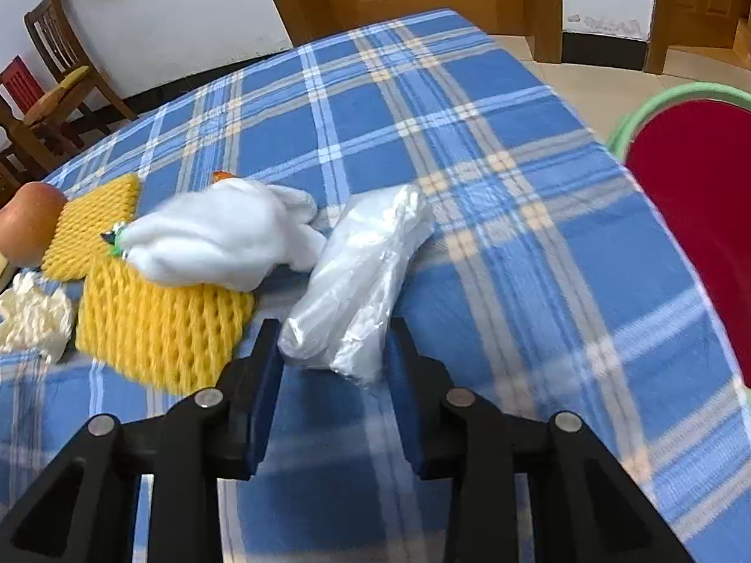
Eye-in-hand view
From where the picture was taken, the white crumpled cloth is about 127 millimetres away.
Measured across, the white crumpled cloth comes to 41 millimetres.
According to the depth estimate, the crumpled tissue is 159 millimetres from the camera.
